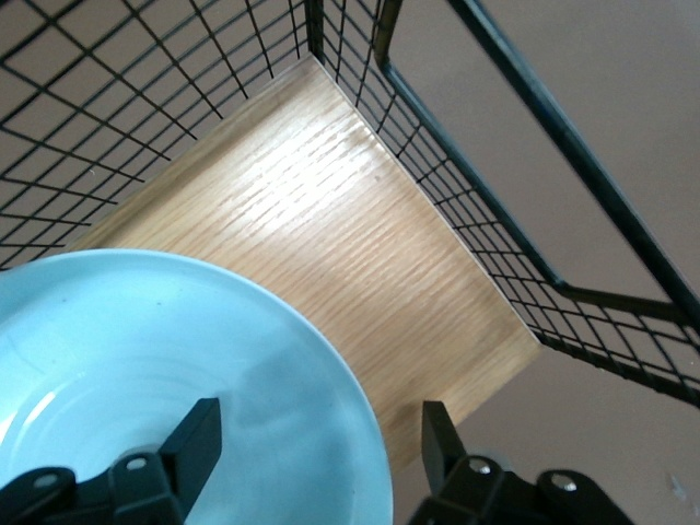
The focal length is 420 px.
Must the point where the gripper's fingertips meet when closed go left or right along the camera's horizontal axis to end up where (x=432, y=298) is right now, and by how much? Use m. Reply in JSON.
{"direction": "right", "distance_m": 0.043}

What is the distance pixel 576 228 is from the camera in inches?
13.32

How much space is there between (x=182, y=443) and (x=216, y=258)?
0.226ft

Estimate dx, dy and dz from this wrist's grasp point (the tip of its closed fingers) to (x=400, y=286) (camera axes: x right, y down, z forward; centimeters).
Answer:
(3.0, -5.1, 0.5)

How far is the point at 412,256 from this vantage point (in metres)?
0.17

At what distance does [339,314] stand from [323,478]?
0.06 meters

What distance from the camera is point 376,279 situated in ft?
0.55

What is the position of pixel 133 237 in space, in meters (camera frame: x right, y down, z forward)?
(-0.084, -0.010, 0.161)

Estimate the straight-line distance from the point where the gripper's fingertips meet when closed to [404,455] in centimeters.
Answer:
3.7

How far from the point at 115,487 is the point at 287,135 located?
125 millimetres

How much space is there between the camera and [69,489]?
0.10 meters

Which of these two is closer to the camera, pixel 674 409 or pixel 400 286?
pixel 400 286

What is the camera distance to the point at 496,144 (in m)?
0.33

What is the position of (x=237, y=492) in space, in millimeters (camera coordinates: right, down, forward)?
(-45, 89, 163)

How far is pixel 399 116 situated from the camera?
32.4cm

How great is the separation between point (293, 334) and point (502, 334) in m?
0.08

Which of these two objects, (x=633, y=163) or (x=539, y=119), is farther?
(x=633, y=163)

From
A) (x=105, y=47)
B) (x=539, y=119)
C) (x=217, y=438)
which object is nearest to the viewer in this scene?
(x=539, y=119)

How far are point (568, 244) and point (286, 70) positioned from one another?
0.27 m

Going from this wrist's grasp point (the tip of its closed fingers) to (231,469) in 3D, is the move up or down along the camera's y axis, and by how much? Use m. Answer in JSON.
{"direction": "down", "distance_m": 0.020}

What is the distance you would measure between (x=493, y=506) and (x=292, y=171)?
0.417ft

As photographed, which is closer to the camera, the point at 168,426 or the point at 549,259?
the point at 168,426

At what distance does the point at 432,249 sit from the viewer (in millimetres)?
169

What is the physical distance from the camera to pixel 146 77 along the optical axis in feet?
1.02

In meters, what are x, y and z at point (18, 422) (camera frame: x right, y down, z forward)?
(-0.123, 0.058, 0.154)

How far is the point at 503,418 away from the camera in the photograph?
1.113ft

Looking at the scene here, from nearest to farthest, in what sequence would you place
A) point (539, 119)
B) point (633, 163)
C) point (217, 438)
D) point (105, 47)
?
point (539, 119)
point (217, 438)
point (105, 47)
point (633, 163)
